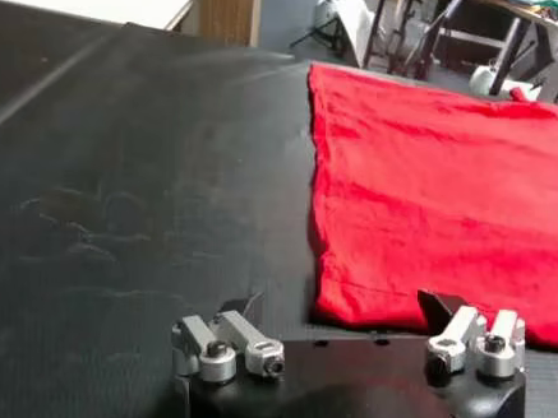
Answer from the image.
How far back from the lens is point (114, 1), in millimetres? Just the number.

676

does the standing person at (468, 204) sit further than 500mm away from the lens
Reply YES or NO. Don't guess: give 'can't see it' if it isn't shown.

can't see it

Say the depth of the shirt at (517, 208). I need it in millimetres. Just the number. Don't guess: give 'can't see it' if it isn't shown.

359

